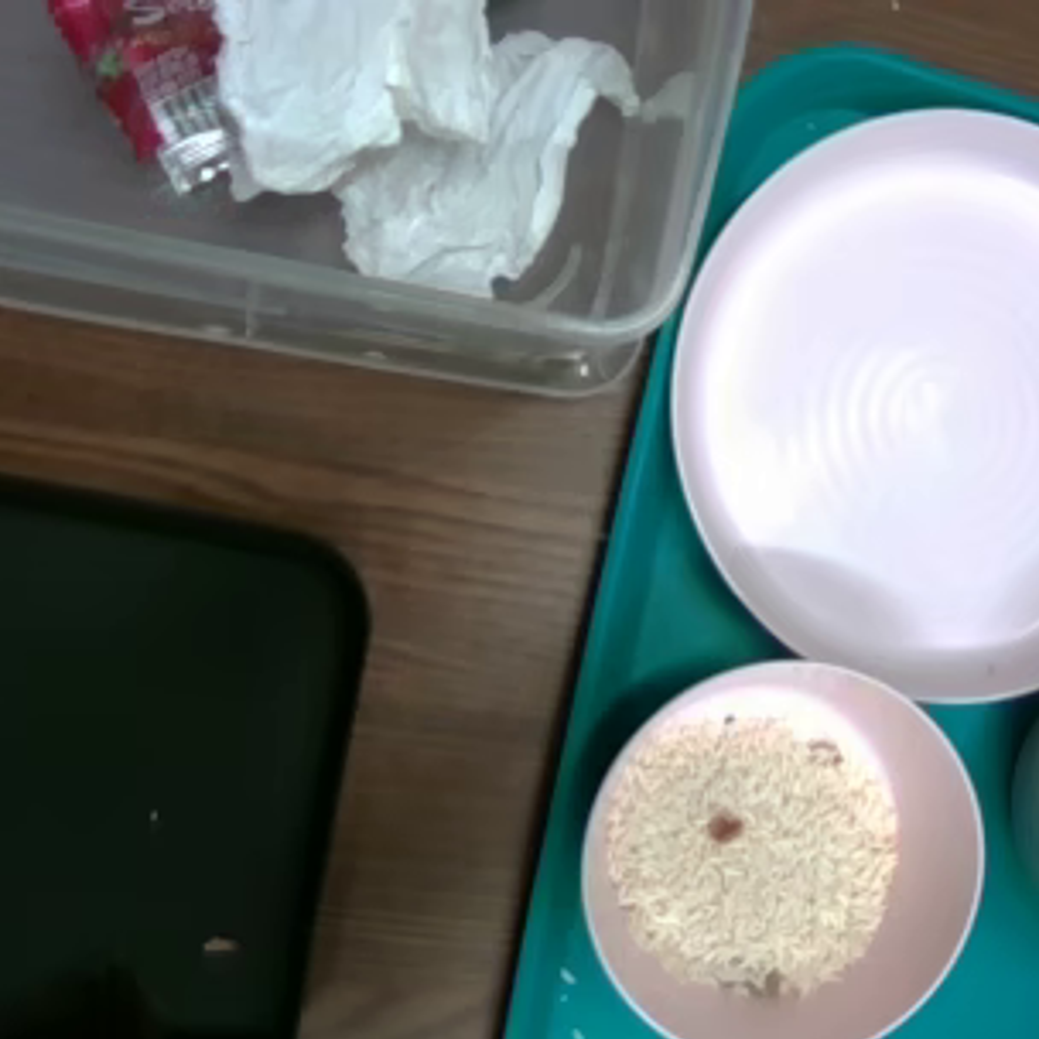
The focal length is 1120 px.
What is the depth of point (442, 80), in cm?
28.4
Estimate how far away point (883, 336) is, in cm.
36.0
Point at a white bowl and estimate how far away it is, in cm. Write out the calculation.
Pixel: (787, 1030)
Opposite edges: (582, 866), (982, 866)
Span in the image = 982 - 582 = 400 px
Physical span ≈ 12.0 cm
Distance from the camera = focal length · physical span / span in the image = 1120 · 12.0 / 400 = 33.6 cm
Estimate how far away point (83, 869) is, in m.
0.33
